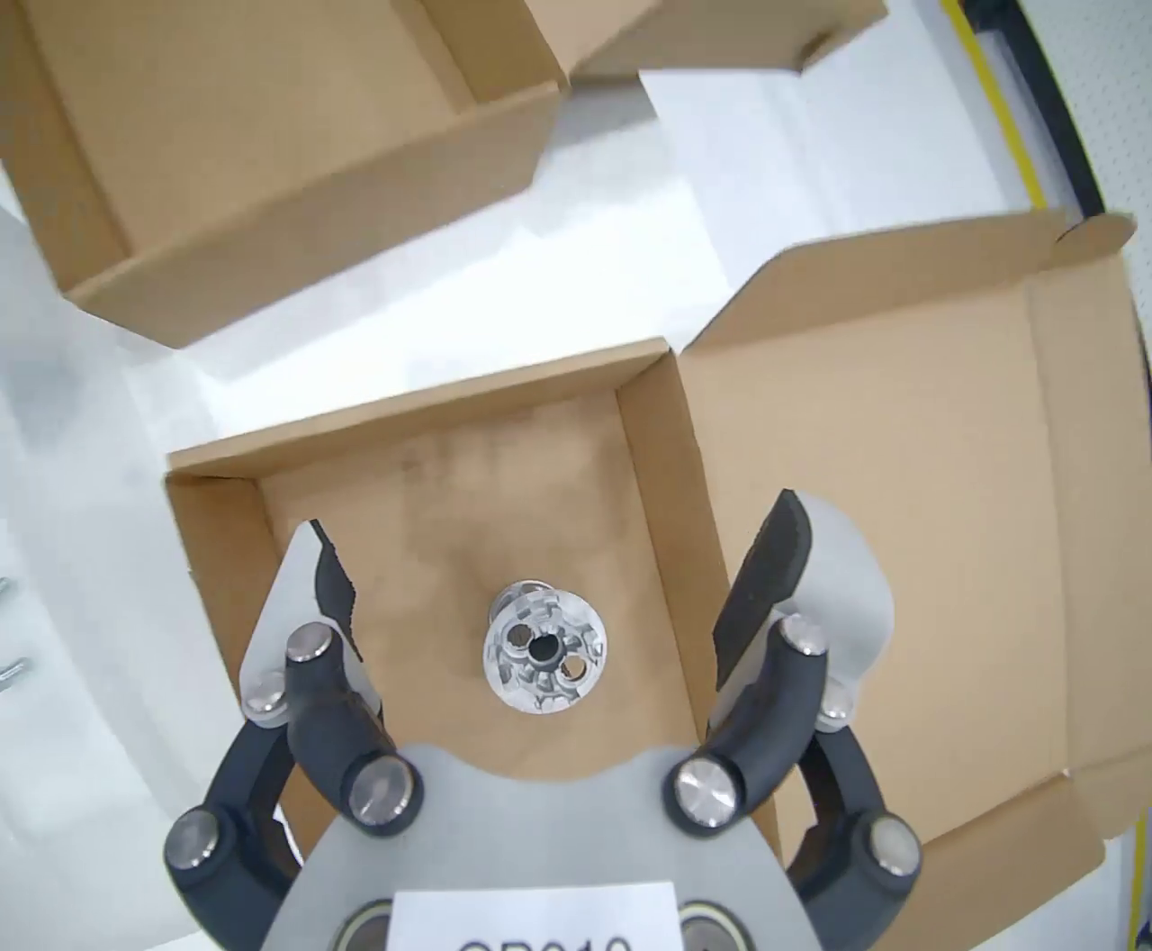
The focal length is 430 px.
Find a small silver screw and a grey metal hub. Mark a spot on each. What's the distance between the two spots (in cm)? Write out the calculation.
Small silver screw: at (702, 787), depth ≈ 5.2 cm
Grey metal hub: at (545, 645), depth ≈ 19.7 cm
Difference across the image ≈ 4.8 cm
Depth difference = 19.7 − 5.2 = 14.5 cm
Total distance = √(difference across the image² + depth difference²) = √(4.8² + 14.5²) = 15.3 cm
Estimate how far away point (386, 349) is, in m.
0.23
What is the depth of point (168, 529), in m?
0.22
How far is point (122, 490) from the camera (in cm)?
21.1
